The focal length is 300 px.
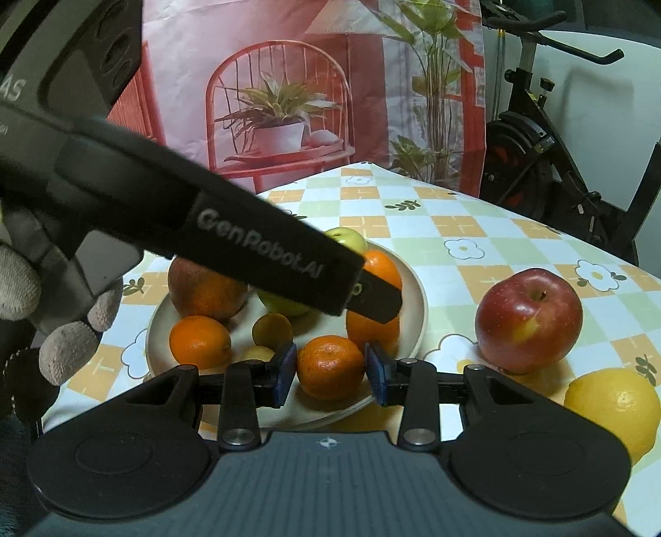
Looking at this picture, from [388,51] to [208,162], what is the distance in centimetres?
61.7

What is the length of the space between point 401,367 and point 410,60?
961mm

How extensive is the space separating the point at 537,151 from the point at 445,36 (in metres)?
0.480

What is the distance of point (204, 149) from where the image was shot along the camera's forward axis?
2.491 ft

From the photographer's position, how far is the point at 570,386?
0.390ft

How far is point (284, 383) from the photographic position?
103 mm

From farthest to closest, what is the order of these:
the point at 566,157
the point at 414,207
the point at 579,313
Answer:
the point at 566,157, the point at 414,207, the point at 579,313

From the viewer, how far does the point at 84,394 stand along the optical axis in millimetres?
171

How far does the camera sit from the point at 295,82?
72.4cm

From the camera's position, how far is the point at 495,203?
3.537 ft

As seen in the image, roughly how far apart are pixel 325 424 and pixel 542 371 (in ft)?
0.480

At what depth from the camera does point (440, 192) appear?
424 millimetres

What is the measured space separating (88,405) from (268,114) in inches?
31.36

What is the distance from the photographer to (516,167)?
917 millimetres

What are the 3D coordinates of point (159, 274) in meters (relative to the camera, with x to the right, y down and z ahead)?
(-0.185, 0.003, 0.303)

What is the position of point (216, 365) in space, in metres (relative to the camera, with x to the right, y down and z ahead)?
(-0.069, 0.058, 0.176)

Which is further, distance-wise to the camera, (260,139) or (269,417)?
(260,139)

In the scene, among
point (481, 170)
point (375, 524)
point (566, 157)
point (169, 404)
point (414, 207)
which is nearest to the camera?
point (375, 524)

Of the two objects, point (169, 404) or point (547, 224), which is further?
point (547, 224)

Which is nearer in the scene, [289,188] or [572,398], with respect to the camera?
[572,398]

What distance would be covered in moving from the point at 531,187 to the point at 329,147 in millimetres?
715

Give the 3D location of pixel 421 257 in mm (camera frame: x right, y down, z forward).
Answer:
(88, -14, 285)

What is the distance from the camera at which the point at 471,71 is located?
0.791 m
